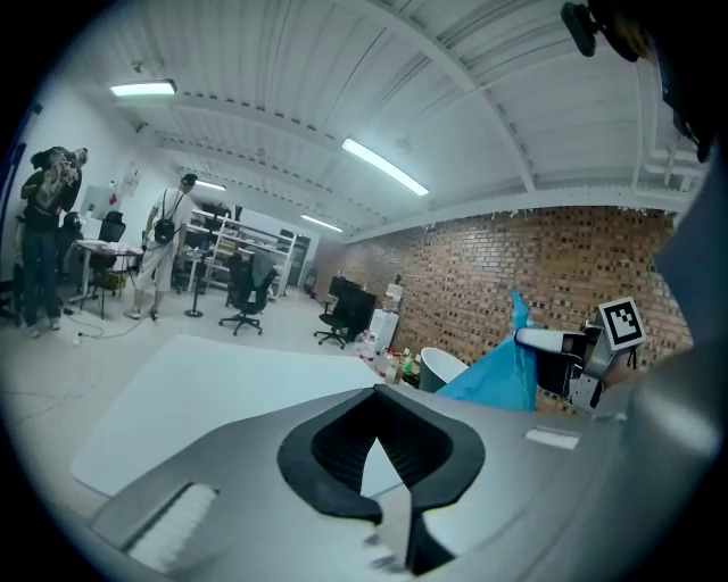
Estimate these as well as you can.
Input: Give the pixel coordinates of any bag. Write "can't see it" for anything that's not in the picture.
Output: [496, 382]
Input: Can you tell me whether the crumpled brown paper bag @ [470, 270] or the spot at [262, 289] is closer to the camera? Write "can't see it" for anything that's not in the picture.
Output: can't see it
